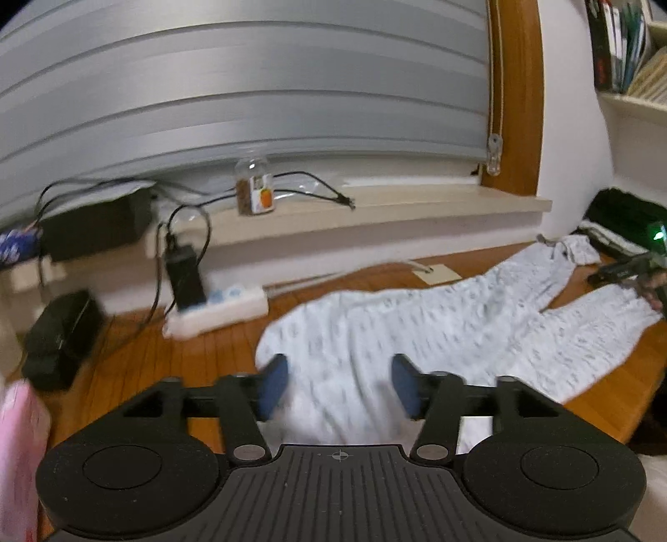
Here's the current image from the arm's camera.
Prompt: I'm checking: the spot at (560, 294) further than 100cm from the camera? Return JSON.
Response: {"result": false}

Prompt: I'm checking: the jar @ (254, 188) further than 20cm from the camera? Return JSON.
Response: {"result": true}

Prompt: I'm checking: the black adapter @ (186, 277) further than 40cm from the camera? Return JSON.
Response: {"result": false}

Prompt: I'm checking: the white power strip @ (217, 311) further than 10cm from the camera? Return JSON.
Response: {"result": true}

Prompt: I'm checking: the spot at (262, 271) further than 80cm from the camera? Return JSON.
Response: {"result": false}

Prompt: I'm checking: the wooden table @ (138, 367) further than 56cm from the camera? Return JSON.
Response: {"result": false}

